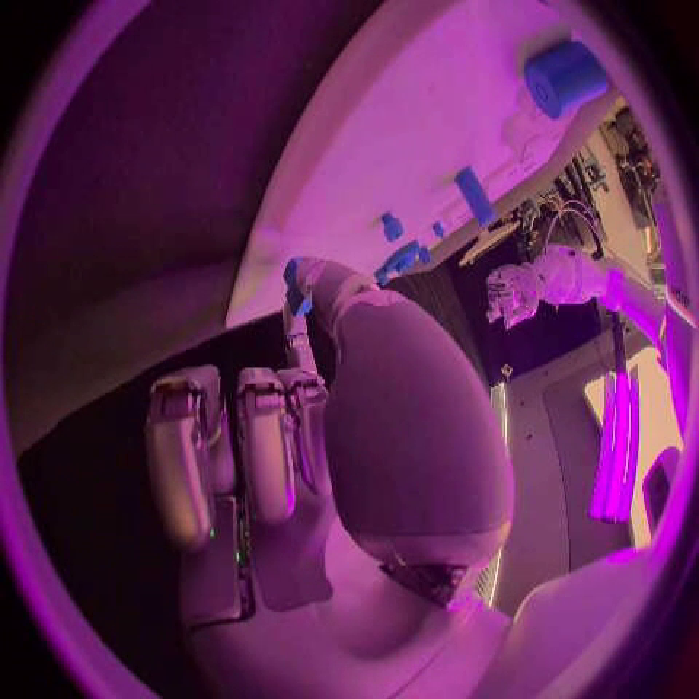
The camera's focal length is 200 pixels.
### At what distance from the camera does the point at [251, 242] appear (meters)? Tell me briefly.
From where the picture was taken, the point at [251, 242] is about 0.097m away.

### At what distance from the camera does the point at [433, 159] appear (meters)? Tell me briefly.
From where the picture was taken, the point at [433, 159] is about 0.086m away.

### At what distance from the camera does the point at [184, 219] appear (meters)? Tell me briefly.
From where the picture was taken, the point at [184, 219] is about 0.062m away.

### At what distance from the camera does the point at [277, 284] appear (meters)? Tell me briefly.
From where the picture was taken, the point at [277, 284] is about 0.155m away.

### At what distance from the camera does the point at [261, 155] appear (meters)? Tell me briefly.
From where the picture was taken, the point at [261, 155] is about 0.061m away.

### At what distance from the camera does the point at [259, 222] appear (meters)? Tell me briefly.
From where the picture was taken, the point at [259, 222] is about 0.088m away.

